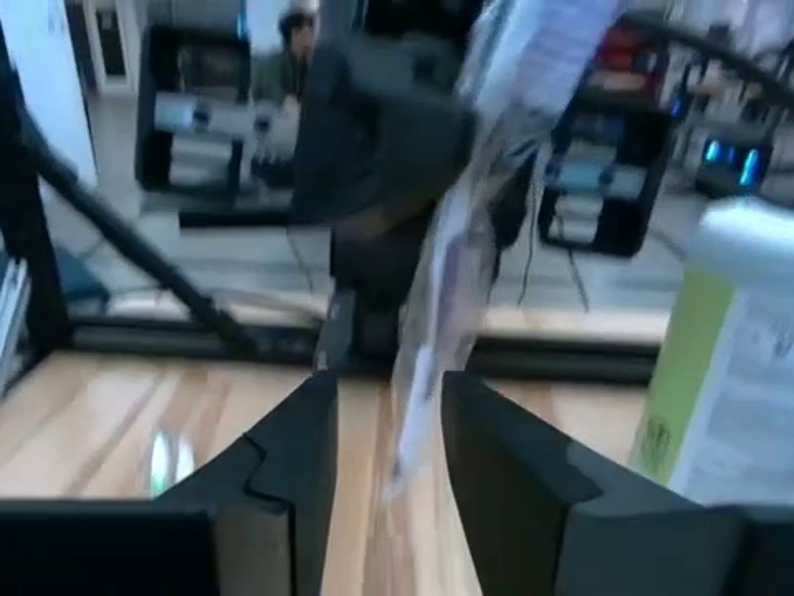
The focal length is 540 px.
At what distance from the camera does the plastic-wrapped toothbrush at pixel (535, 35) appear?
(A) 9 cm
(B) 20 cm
(A)
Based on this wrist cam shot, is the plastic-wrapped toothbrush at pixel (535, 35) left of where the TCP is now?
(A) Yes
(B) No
(B)
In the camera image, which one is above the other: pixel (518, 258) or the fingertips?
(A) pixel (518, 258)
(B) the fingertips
(A)
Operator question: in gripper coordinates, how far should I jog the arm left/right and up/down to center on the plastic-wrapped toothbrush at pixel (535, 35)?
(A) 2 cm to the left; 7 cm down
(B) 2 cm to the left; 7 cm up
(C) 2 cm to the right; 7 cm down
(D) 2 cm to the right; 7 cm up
(D)
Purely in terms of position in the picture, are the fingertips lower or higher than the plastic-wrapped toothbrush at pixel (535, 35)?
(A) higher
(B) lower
(B)
